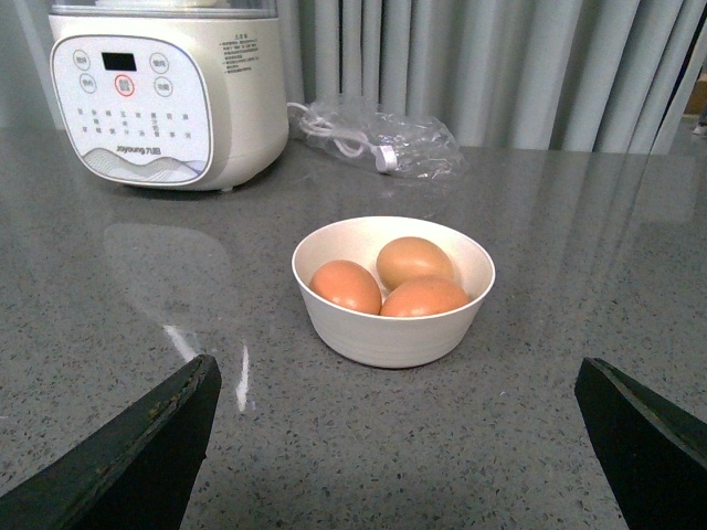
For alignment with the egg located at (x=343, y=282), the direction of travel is left.
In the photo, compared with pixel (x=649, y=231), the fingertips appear lower.
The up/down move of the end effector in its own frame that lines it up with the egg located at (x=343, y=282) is 6.1 cm down.
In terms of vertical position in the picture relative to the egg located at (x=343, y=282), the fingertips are further down.
